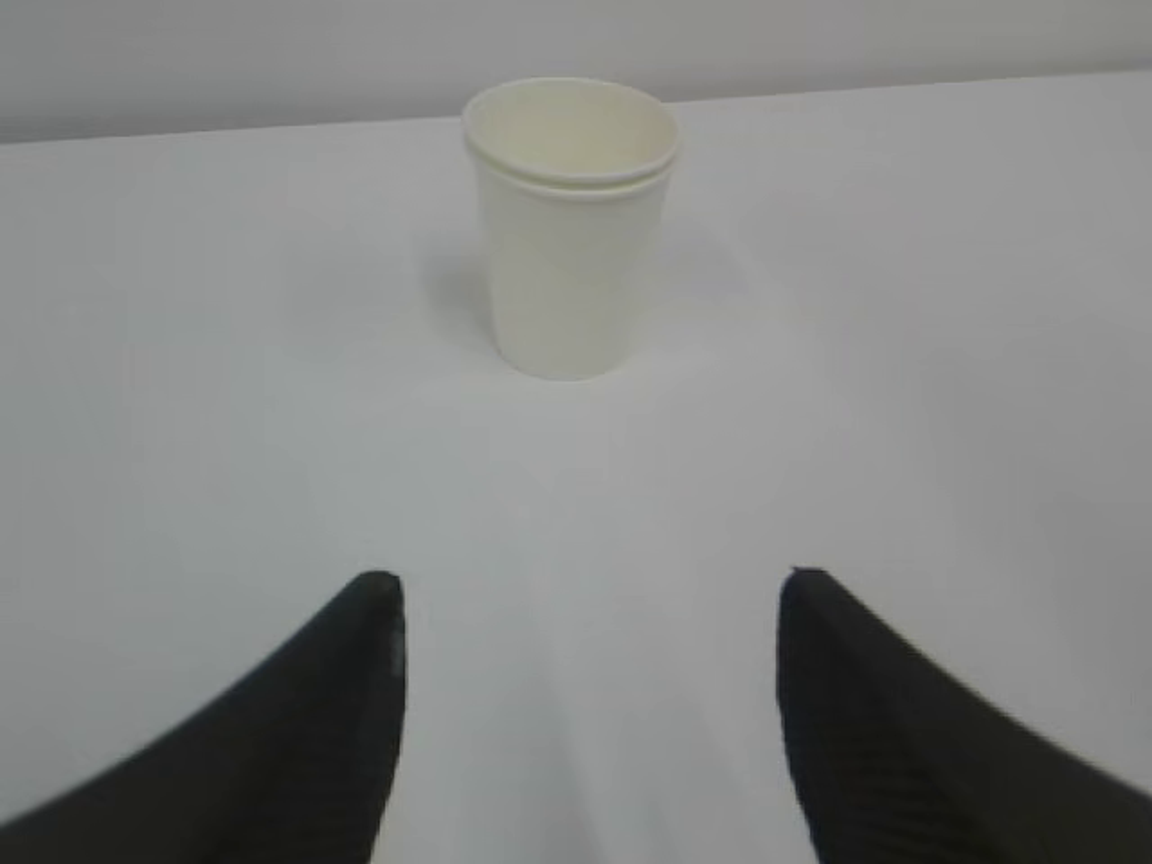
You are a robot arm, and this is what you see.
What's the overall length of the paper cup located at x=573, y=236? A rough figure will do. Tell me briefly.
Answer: Somewhere around 11 centimetres.
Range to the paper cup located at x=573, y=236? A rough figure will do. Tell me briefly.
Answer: Around 28 centimetres.
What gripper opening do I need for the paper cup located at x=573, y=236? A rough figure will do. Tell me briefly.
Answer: I'd put it at 6 centimetres.
